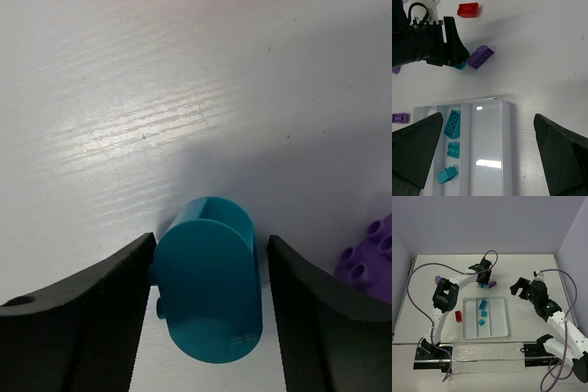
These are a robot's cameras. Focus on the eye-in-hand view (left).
The z-distance from the camera to the teal rounded lego @ (208, 286) is twelve centimetres.
The estimated depth of point (252, 194) from the camera is fourteen centimetres.
Going straight from point (252, 194) to the teal rounded lego @ (208, 286) covers five centimetres.
Along the camera's viewing axis, point (216, 275) is eleven centimetres out.
The camera's distance to point (281, 102) comes out to thirteen centimetres.
